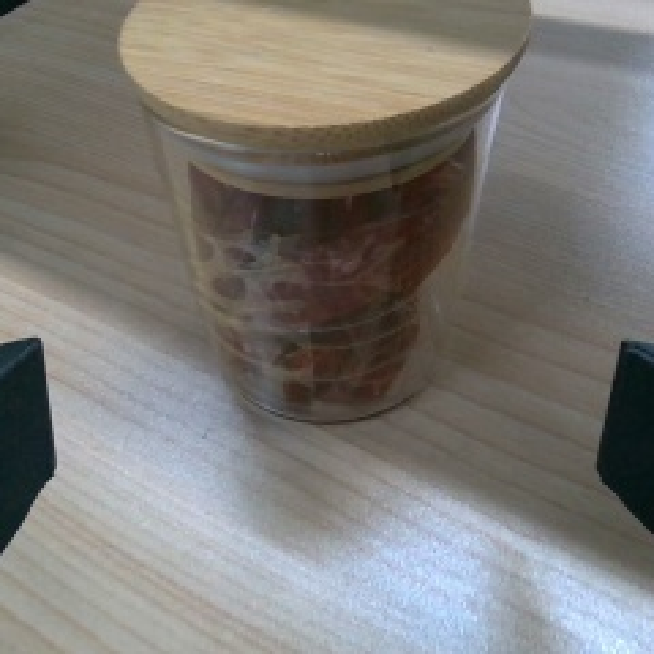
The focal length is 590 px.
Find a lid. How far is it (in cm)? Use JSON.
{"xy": [265, 74], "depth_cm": 8.5}
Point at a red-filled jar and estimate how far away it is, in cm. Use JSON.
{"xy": [322, 102], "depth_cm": 8.0}
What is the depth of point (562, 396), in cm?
13.7
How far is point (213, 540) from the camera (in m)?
0.125
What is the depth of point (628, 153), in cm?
18.7
